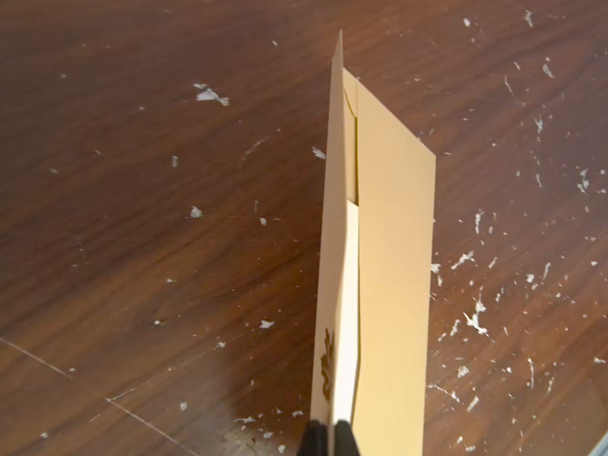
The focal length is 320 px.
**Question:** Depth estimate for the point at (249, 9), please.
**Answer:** 16.5 cm.

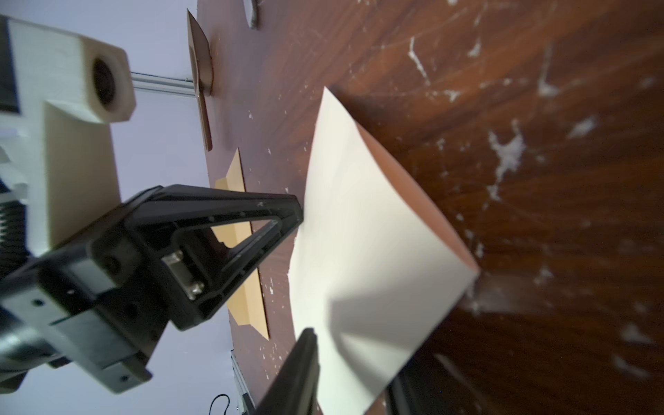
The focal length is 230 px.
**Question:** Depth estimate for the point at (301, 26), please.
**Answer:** 12.5 cm.

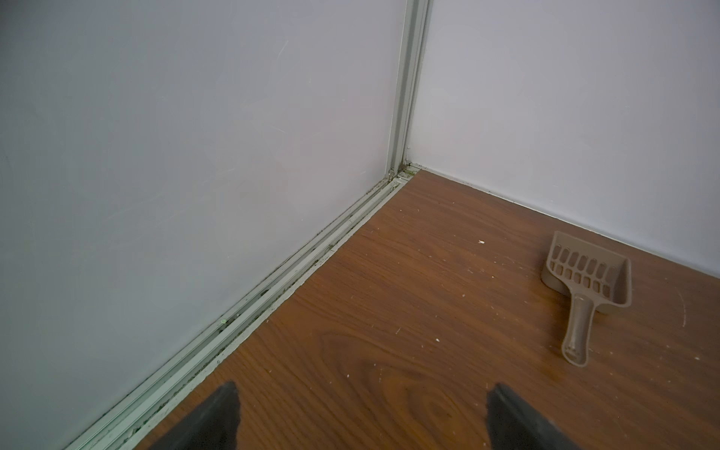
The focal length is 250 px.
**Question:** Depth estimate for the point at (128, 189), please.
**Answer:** 19.0 cm.

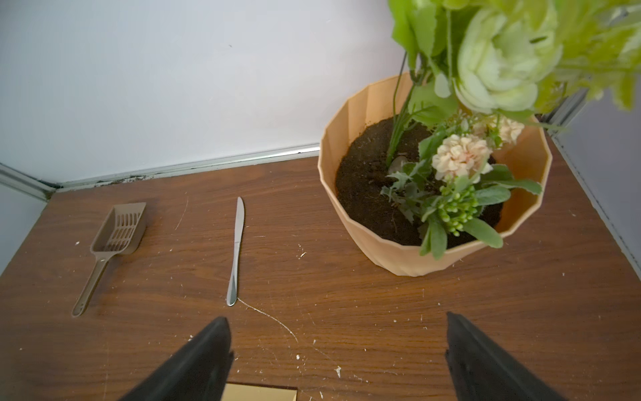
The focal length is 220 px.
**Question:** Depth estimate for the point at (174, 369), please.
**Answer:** 7.1 cm.

